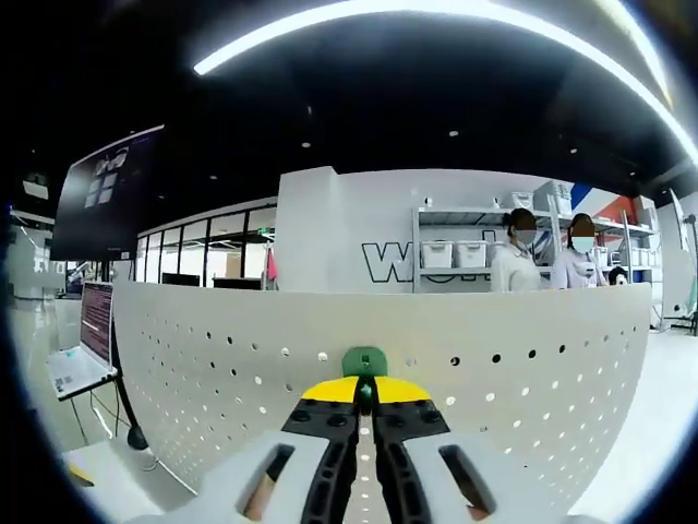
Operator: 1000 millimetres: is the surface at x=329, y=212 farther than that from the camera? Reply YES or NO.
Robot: YES
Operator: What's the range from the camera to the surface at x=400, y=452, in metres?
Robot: 0.051 metres
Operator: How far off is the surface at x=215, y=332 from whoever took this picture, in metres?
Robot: 0.149 metres
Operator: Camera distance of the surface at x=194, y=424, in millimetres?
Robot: 154 millimetres
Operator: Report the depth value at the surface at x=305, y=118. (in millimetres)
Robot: 2031 millimetres
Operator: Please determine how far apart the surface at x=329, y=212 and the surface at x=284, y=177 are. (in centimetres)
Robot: 89.8 centimetres
